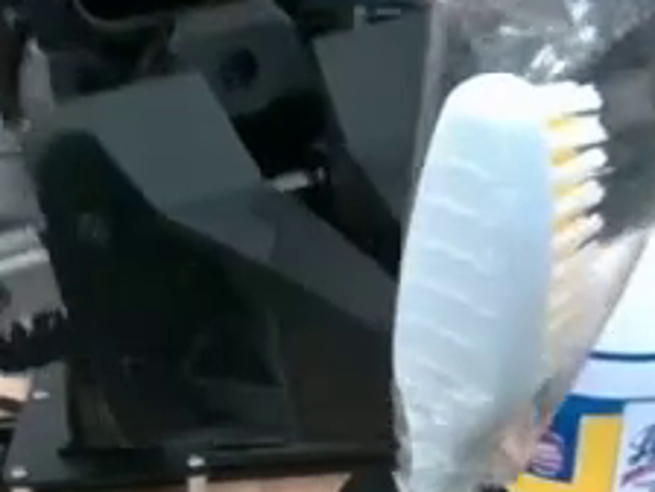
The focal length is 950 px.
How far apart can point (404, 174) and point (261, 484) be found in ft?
1.557

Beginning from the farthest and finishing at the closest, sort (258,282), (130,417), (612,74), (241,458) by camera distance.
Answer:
(241,458), (130,417), (258,282), (612,74)

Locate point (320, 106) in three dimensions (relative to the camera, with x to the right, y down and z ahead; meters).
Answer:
(-0.001, -0.025, 0.177)

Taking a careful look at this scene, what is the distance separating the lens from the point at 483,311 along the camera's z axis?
83mm

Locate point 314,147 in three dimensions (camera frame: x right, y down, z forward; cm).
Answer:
(-0.2, -1.8, 17.8)

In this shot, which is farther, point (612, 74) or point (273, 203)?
point (273, 203)

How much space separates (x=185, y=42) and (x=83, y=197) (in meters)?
0.039

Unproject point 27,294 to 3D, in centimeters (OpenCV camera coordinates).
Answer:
(-5.3, 0.9, 16.7)

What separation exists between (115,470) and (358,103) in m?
0.466

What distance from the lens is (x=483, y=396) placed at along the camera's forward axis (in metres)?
0.085

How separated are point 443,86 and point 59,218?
84mm

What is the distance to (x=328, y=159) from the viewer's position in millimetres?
163

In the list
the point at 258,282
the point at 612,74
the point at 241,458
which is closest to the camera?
the point at 612,74

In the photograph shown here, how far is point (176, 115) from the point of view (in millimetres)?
156

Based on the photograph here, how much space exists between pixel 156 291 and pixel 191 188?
2.1 cm

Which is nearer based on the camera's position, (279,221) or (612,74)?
(612,74)

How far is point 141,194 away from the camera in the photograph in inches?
5.81

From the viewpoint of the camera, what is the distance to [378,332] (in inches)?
4.88

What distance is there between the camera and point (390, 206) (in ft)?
0.495

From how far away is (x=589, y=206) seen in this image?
0.277 feet

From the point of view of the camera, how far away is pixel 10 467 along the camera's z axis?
0.569 m

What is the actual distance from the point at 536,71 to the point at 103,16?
118 millimetres

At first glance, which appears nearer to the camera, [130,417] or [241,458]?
[130,417]
